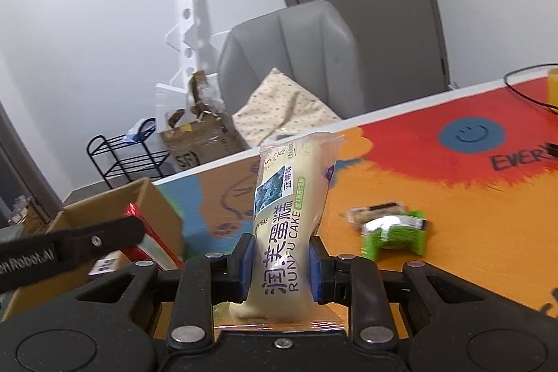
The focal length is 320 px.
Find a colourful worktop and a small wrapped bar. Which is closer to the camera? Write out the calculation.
Colourful worktop: pixel (468, 220), depth ≈ 27.4 cm
Small wrapped bar: pixel (373, 212), depth ≈ 30.4 cm
Depths: 27.4 < 30.4
Closer: colourful worktop
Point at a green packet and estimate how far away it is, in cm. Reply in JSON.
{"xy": [395, 233], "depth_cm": 26.9}
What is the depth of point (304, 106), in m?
1.013
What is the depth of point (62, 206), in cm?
244.2
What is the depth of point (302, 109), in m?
1.013
